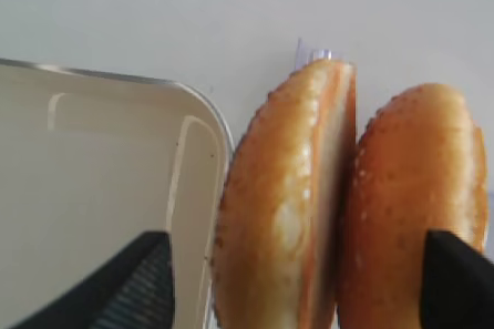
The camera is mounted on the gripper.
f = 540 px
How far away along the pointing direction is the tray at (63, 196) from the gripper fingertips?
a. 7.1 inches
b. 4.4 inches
b

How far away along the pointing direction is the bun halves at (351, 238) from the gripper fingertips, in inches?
0.7 inches.

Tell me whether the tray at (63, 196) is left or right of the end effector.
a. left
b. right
a

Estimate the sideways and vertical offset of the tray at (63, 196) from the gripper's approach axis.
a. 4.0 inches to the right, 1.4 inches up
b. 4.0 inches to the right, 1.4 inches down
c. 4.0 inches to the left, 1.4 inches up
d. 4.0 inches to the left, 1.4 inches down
d

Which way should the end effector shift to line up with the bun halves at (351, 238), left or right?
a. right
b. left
a

